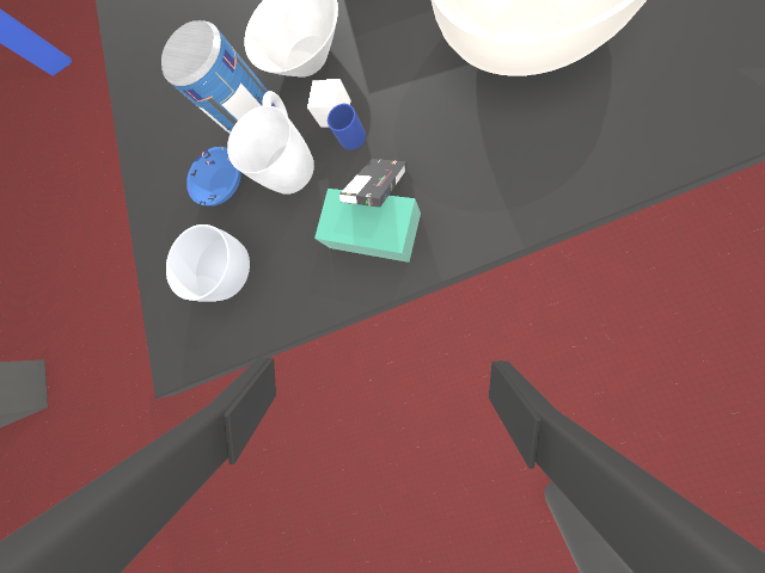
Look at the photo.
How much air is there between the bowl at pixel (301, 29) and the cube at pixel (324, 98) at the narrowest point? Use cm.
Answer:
1.9
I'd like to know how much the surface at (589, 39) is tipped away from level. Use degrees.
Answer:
84
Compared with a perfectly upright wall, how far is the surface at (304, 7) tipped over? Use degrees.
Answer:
37
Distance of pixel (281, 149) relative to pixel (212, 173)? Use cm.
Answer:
10.6
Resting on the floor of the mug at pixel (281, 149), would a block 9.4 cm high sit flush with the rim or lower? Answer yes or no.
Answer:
No.
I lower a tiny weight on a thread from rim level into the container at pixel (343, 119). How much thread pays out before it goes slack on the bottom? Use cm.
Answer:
3.0
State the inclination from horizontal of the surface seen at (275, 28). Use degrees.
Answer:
53
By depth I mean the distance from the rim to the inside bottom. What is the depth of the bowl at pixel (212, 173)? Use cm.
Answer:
1.7
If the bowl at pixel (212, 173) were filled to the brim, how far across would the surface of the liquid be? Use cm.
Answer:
7.1
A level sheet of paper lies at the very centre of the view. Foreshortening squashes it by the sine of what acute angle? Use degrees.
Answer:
72
